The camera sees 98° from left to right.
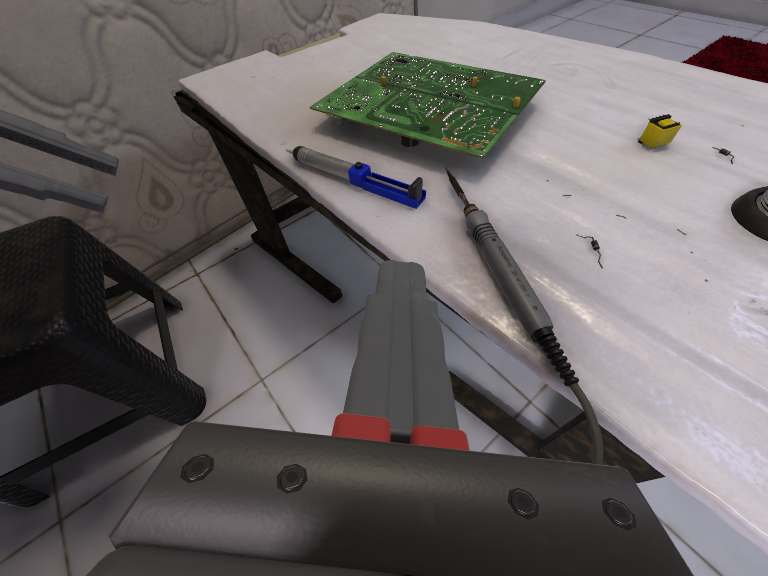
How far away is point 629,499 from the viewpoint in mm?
55

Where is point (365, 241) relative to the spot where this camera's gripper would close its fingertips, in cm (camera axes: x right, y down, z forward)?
(-3.0, -4.9, 22.3)

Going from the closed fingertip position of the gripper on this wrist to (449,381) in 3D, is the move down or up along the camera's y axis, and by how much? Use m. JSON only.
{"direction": "down", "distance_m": 0.031}

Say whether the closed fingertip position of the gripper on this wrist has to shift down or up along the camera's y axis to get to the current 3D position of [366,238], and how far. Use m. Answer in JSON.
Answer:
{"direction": "up", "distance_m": 0.046}

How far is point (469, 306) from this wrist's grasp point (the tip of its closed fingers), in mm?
127

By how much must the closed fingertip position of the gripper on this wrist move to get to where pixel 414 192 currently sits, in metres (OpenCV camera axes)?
(0.023, -0.091, 0.172)

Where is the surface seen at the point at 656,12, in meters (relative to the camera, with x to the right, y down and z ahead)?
(1.571, -1.588, 1.925)

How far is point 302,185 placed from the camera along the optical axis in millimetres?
406

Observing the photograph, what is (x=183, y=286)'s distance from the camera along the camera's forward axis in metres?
0.905

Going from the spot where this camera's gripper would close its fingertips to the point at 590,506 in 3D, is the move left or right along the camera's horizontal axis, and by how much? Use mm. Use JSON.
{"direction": "right", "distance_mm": 25}

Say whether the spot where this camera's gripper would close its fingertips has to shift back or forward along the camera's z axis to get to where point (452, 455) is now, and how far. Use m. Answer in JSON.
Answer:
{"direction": "back", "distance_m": 0.109}

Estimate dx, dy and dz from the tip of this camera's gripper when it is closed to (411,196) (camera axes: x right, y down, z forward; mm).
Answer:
(20, -89, 179)

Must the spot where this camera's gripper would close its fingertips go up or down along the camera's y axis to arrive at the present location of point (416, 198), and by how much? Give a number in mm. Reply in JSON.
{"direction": "up", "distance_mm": 87}

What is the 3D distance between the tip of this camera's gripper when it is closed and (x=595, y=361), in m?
0.174

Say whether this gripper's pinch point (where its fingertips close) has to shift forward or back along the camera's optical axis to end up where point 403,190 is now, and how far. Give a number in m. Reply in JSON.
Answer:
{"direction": "forward", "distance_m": 0.188}

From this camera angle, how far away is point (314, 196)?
39.1cm

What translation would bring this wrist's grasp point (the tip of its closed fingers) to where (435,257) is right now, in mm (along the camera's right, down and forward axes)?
(40, -23, 143)

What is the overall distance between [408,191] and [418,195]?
0.012 metres

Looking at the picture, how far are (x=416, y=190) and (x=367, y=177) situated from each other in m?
0.066
